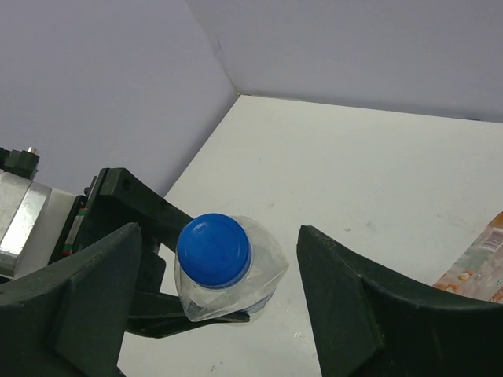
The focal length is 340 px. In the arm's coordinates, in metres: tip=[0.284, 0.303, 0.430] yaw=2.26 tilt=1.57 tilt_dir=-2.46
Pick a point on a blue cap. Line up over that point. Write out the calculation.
Blue cap: pixel (212, 243)
Spot straight below the gripper: (218, 229)
Gap right in the image ~ -0.001 m
Gap up in the image ~ -0.009 m
Image right, in the arm's axes = (cos(yaw), sin(yaw)) = (cos(2.26), sin(2.26)) = (-0.636, 0.772)
Image up, in the arm's axes = (-sin(yaw), cos(yaw)) = (-0.772, -0.636)
Move = gap right * image right + gap up * image up = -0.001 * (-0.636, 0.772) + (-0.009) * (-0.772, -0.636) = (0.008, 0.005) m
Goal = tip + move = (0.284, 0.303) + (0.008, 0.005) = (0.292, 0.308) m
Distance to move = sqrt(0.008**2 + 0.005**2) = 0.009 m
Lined up to begin with (within 0.02 m)? 0.009 < 0.02, so yes
